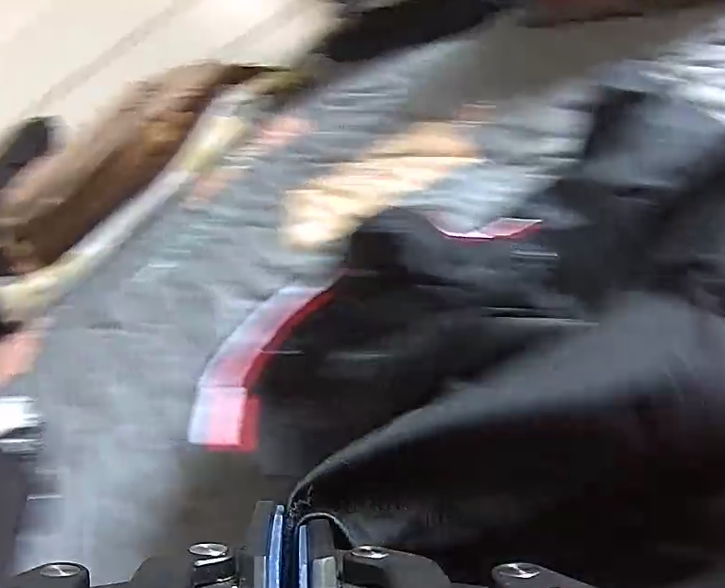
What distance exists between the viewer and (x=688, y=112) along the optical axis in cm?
39.4

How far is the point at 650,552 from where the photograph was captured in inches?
7.57

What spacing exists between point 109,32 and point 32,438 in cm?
122.5

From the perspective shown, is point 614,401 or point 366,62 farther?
point 366,62

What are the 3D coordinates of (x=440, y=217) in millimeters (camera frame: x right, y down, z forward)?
(58, -57, 507)

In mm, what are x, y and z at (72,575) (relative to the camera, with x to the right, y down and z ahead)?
(-41, 40, 87)

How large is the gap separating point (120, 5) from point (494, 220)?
4.557 feet

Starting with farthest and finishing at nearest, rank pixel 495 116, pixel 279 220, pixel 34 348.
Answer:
pixel 34 348 > pixel 279 220 > pixel 495 116

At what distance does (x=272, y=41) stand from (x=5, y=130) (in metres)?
0.69

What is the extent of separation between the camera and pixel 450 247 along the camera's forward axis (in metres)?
0.38

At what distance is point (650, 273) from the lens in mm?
308

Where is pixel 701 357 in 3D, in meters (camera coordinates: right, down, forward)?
(0.105, 0.018, 0.194)

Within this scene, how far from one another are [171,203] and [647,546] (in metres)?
1.06

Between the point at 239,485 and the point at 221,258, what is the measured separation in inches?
16.13

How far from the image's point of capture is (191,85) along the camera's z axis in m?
1.30

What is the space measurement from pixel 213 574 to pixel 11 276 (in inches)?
45.44

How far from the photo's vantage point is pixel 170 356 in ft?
1.93

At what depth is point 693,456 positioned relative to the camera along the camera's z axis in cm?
19.0

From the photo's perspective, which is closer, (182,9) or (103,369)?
(103,369)

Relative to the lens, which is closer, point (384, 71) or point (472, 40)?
point (472, 40)

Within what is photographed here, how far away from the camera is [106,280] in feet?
3.16

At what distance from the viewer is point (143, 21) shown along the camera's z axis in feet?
4.99

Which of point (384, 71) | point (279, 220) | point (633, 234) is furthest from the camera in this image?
point (384, 71)
